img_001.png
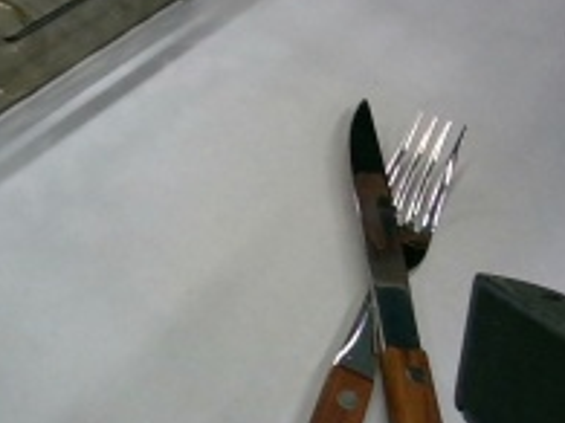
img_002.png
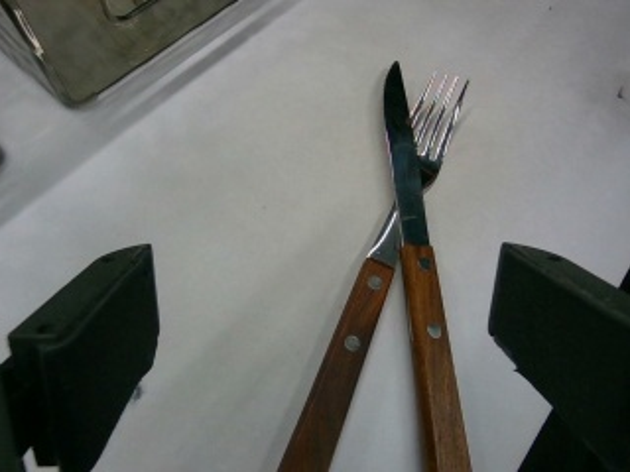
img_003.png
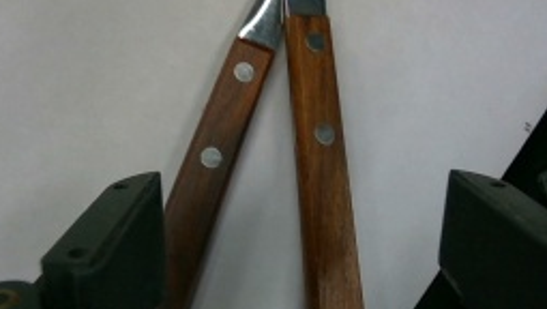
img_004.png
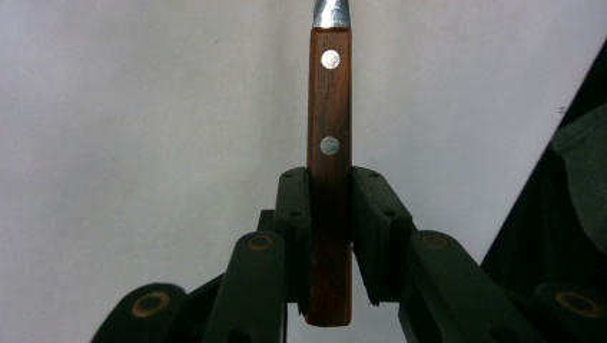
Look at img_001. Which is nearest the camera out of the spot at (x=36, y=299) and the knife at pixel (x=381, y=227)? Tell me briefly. It's the spot at (x=36, y=299).
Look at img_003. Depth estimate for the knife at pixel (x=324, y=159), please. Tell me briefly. Approximately 134 millimetres.
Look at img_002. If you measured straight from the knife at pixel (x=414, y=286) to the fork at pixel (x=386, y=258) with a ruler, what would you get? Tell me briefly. Roughly 17 millimetres.
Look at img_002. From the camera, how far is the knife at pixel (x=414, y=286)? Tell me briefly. Estimated at 176 millimetres.
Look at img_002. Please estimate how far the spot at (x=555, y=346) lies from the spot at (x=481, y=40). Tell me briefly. About 229 millimetres.
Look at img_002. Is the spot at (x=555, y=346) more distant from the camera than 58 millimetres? Yes.
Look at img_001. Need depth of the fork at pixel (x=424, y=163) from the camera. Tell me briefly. The camera is 262 millimetres from the fork at pixel (x=424, y=163).
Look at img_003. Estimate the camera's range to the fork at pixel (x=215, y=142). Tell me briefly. Its depth is about 131 millimetres.
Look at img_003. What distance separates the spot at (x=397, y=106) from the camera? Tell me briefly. Somewhere near 151 millimetres.
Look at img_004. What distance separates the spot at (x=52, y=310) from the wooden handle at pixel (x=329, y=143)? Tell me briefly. They're about 128 millimetres apart.
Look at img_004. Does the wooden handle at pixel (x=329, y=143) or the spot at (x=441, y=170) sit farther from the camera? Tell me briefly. That would be the spot at (x=441, y=170).
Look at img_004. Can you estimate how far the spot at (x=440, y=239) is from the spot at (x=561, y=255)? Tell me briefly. approx 185 millimetres
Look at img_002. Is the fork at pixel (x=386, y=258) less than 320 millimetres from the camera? Yes.
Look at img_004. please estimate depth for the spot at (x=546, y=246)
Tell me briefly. The camera is 193 millimetres from the spot at (x=546, y=246).
